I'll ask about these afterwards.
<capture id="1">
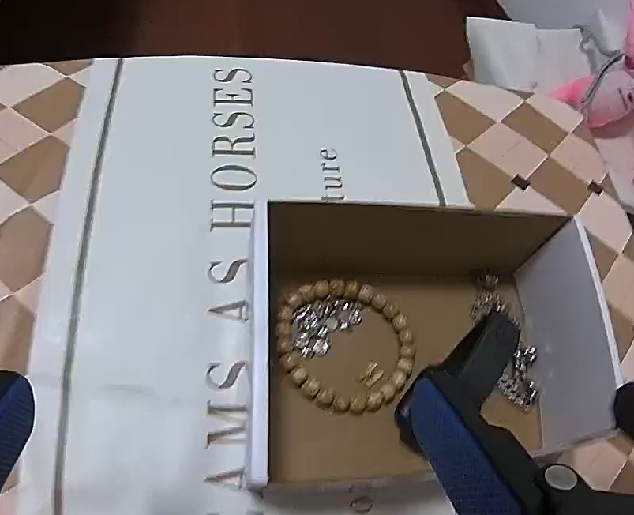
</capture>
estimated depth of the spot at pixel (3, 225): 25.3 centimetres
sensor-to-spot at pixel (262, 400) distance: 17.1 centimetres
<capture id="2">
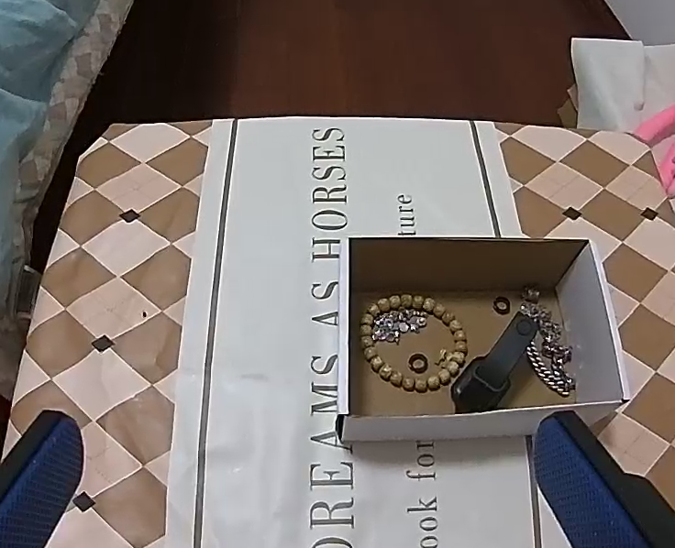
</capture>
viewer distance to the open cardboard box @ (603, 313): 34.5 centimetres
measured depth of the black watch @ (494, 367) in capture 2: 34.6 centimetres
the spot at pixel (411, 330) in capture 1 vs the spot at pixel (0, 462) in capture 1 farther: the spot at pixel (411, 330) in capture 1
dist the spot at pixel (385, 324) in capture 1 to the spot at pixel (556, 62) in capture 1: 85.7 centimetres
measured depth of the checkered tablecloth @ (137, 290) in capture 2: 42.4 centimetres
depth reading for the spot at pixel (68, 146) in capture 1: 28.7 centimetres
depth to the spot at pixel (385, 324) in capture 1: 27.1 centimetres
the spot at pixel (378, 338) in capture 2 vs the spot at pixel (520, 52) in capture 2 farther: the spot at pixel (520, 52) in capture 2
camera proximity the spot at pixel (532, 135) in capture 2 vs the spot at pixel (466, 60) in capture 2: the spot at pixel (532, 135) in capture 2
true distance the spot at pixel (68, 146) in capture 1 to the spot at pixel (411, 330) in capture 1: 24.8 centimetres
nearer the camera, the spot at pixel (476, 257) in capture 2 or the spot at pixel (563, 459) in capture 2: the spot at pixel (563, 459) in capture 2
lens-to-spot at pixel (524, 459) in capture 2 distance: 36.4 centimetres
